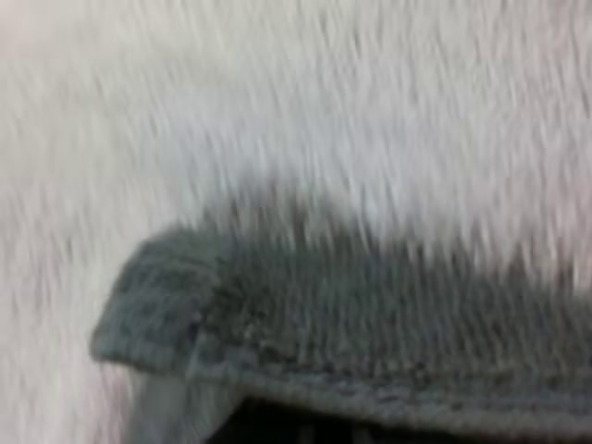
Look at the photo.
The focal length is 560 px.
distance camera point (62, 156)

16.0 centimeters.

distance camera point (14, 154)

16.5 centimeters.

distance camera point (105, 41)

15.3 centimeters.

